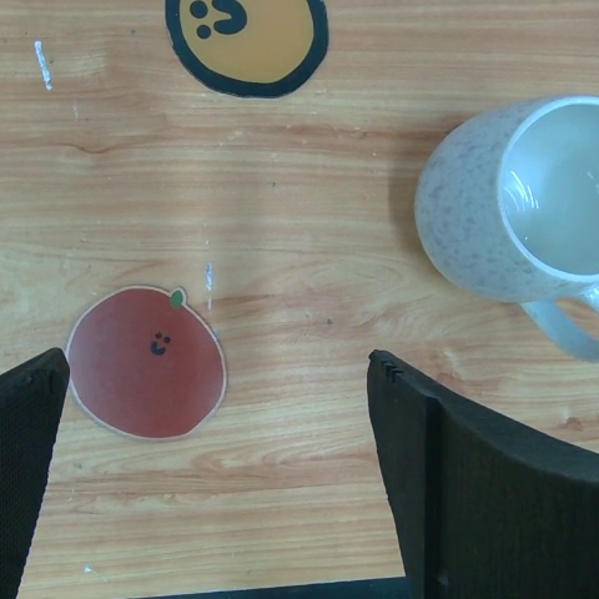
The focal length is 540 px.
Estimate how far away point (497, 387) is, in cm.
31.2
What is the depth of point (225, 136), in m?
0.292
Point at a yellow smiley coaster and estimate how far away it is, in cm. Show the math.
Pixel: (250, 44)
Edge pixels: (174, 48), (327, 48)
Apparent size = 327 − 174 = 153 px
Actual size ≈ 8.4 cm
Depth = focal length × actual size ÷ apparent size = 540 × 8.4 ÷ 153 = 29.6 cm
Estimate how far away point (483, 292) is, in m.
0.261
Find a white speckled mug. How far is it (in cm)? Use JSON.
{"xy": [543, 200], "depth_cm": 28.9}
